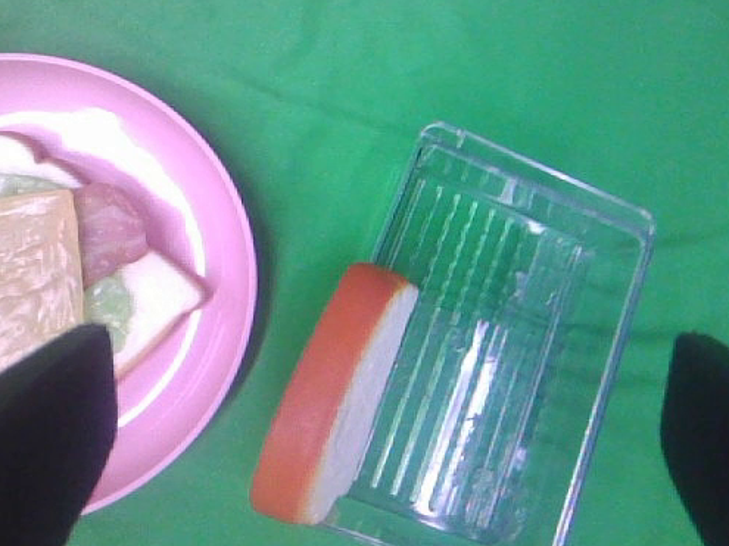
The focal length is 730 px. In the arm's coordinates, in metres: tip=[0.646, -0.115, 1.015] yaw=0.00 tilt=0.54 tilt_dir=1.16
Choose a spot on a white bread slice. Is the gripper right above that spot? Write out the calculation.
White bread slice: at (320, 430)
Spot straight below the gripper: (265, 317)
Error right in the picture: about 0.009 m
Error up in the picture: about -0.033 m
Picture right, in the arm's axes = (cos(yaw), sin(yaw)) = (cos(0.00), sin(0.00)) = (1.000, 0.000)
Picture up, in the arm's axes = (-sin(yaw), cos(yaw)) = (0.000, 1.000)
Move = error right * picture right + error up * picture up = 0.009 * (1.000, 0.000) + (-0.033) * (0.000, 1.000) = (0.009, -0.033) m
Goal = tip + move = (0.646, -0.115) + (0.009, -0.033) = (0.655, -0.148) m
Length of the move = sqrt(0.009^2 + (-0.033)^2) = 0.034 m
Lined up (within 0.02 m)? 0.034 >= 0.02, so no
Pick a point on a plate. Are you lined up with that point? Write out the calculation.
Plate: at (89, 118)
Spot straight below the gripper: (265, 317)
Error right in the picture: about -0.086 m
Error up in the picture: about 0.096 m
Picture right, in the arm's axes = (cos(yaw), sin(yaw)) = (cos(0.00), sin(0.00)) = (1.000, 0.000)
Picture up, in the arm's axes = (-sin(yaw), cos(yaw)) = (0.000, 1.000)
Move = error right * picture right + error up * picture up = -0.086 * (1.000, 0.000) + 0.096 * (0.000, 1.000) = (-0.086, 0.096) m
Goal = tip + move = (0.646, -0.115) + (-0.086, 0.096) = (0.560, -0.019) m
Length of the move = sqrt((-0.086)^2 + 0.096^2) = 0.129 m
Lined up (within 0.02 m)? 0.129 >= 0.02, so no
